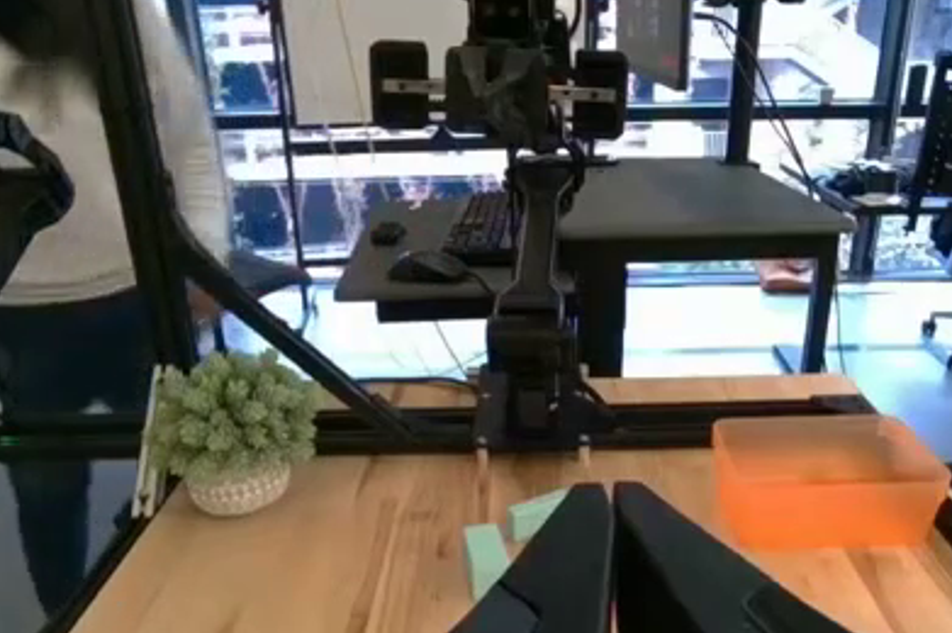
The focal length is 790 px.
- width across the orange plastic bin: 197 mm
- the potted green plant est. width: 139 mm
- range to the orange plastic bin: 780 mm
